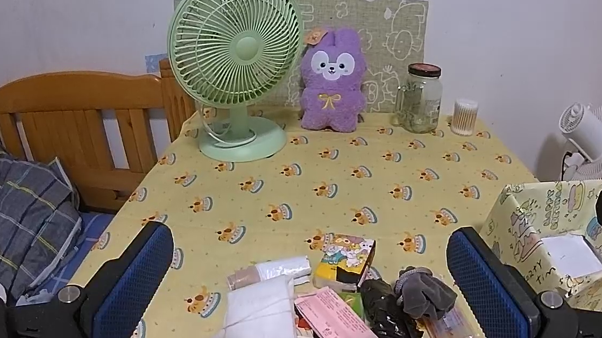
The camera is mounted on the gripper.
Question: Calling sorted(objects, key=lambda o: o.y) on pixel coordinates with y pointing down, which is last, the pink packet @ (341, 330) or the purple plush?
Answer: The pink packet

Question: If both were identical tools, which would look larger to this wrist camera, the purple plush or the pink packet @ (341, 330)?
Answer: The pink packet

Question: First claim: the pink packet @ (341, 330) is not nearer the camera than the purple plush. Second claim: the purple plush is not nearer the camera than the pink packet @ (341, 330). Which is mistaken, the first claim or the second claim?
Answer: The first claim

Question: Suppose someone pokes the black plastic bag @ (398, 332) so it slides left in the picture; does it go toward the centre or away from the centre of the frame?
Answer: Toward the centre

